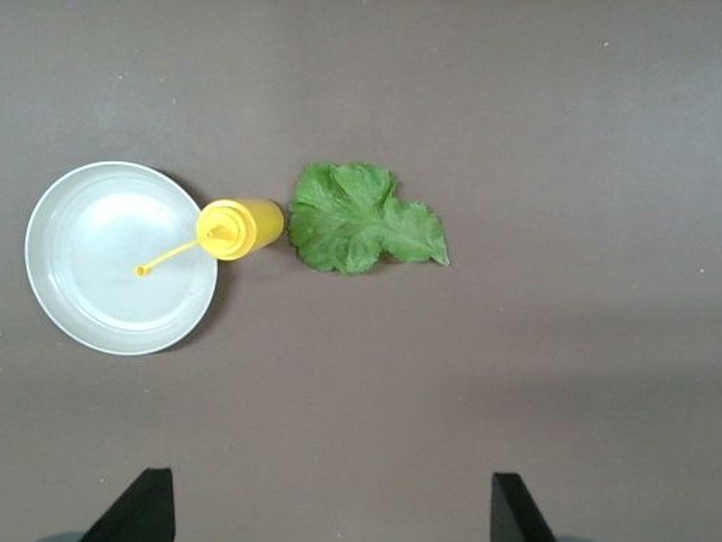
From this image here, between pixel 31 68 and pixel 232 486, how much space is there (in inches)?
19.27

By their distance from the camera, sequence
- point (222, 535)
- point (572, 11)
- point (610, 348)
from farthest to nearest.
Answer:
point (222, 535)
point (610, 348)
point (572, 11)

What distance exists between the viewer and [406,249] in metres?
0.548

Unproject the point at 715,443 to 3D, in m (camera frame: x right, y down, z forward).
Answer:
(0.387, 0.188, 0.574)

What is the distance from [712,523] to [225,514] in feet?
1.803

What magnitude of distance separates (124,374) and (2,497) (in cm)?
21.7

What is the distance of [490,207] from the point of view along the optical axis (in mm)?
554

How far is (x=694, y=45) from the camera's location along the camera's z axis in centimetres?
52.4

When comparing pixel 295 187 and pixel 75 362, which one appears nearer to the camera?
pixel 295 187

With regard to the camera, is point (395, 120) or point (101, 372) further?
point (101, 372)

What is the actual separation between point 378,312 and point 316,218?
11.7 centimetres

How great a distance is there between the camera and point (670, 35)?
0.524 metres

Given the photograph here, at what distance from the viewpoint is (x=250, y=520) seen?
0.613m

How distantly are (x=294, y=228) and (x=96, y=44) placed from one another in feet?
0.883

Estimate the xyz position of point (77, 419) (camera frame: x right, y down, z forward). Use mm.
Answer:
(-317, 166, 607)

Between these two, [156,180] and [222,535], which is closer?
[156,180]

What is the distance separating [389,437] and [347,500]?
0.295 feet

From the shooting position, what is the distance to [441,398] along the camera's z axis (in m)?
0.582

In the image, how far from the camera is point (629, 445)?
0.579 metres

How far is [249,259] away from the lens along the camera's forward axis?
573 millimetres

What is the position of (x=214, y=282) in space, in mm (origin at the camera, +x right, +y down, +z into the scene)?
(-148, 12, 552)

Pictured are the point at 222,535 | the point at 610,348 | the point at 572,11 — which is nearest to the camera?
the point at 572,11

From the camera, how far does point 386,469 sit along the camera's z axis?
0.597 m
